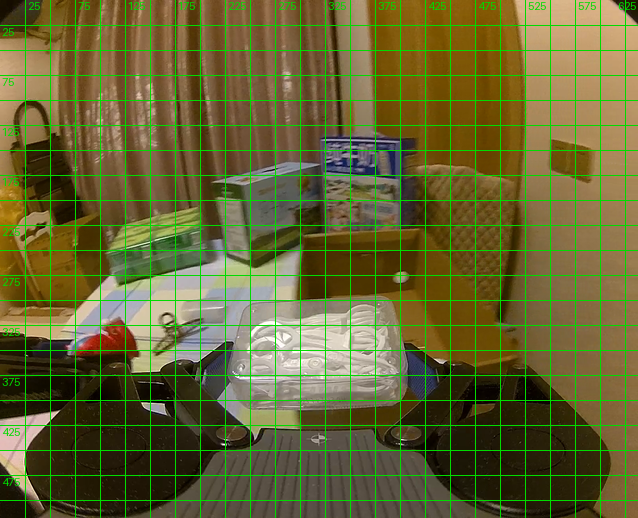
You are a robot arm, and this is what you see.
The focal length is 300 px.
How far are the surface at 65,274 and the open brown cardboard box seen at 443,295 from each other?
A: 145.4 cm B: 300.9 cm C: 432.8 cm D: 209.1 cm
A
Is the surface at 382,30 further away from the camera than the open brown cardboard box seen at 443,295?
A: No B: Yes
B
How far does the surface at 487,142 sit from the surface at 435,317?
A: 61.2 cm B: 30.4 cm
A
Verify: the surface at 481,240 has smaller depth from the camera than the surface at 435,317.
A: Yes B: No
B
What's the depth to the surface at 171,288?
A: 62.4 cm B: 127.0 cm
A
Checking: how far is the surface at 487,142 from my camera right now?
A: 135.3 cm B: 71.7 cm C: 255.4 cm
B
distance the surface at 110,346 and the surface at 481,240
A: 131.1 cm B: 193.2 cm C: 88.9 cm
C
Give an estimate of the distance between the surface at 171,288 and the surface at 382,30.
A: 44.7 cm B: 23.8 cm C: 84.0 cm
C
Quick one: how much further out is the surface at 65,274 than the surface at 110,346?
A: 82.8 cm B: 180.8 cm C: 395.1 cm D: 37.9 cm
A
